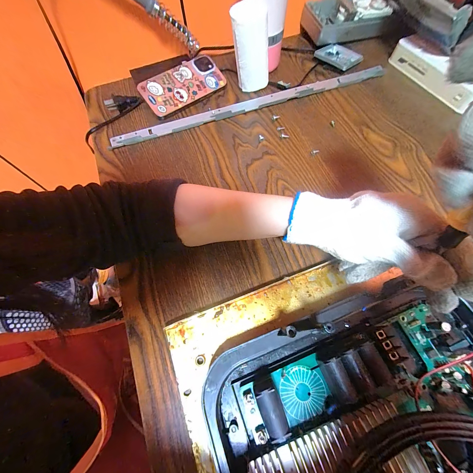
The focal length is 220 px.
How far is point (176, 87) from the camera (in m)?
0.374
